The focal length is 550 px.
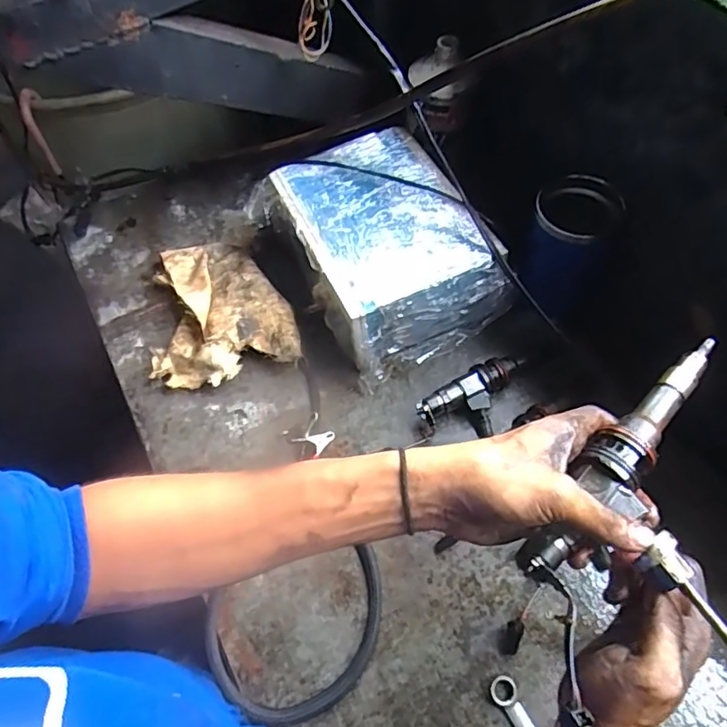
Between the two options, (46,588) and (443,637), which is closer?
(46,588)

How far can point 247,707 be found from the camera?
0.475 metres

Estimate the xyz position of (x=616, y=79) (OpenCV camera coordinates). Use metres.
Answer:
(0.224, -0.252, 0.489)

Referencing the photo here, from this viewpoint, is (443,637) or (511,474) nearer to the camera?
(511,474)

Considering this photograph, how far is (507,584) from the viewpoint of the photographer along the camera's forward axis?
53.4cm

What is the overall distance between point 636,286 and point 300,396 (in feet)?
1.253

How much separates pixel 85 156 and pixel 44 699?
1.038 metres

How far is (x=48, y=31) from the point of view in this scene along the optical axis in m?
0.504

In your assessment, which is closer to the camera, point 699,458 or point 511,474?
point 511,474

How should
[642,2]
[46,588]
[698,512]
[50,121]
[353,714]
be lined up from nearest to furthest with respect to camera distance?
1. [46,588]
2. [642,2]
3. [353,714]
4. [698,512]
5. [50,121]

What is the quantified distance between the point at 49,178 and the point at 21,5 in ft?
2.042

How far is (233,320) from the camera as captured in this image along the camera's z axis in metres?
0.668

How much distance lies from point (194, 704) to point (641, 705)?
0.896 ft

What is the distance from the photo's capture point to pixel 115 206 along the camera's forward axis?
82.7cm

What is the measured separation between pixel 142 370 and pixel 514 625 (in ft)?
1.657

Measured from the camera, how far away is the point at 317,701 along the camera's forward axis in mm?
487

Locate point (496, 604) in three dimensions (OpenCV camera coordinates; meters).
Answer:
(0.126, 0.230, 0.526)

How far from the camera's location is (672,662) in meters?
0.298

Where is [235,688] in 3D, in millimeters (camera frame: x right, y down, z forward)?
(-113, 286, 487)

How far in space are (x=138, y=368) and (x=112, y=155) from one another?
1.898 feet

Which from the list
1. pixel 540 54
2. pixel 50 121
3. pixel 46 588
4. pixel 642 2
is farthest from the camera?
pixel 50 121

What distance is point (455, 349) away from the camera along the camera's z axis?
2.174 feet

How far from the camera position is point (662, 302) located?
55.2cm
